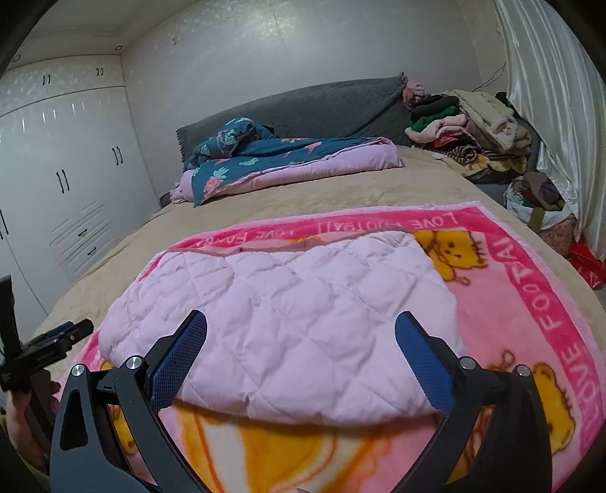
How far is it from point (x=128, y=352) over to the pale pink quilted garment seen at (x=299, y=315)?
284mm
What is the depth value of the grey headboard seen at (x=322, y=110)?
1669mm
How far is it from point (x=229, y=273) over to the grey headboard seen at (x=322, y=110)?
1776mm
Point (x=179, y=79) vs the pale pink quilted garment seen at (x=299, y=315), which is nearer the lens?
the pale pink quilted garment seen at (x=299, y=315)
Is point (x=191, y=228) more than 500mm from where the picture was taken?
yes
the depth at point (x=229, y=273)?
370mm
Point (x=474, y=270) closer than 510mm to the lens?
yes
